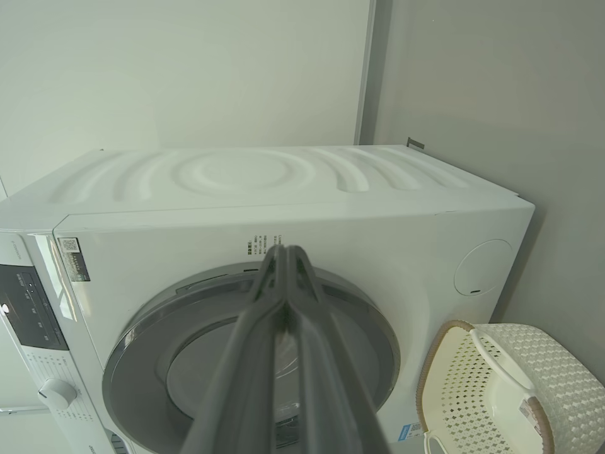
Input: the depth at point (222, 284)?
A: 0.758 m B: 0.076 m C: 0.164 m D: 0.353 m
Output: D
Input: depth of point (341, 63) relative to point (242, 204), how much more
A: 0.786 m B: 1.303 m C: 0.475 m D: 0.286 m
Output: C
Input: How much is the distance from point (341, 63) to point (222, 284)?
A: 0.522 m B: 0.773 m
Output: B
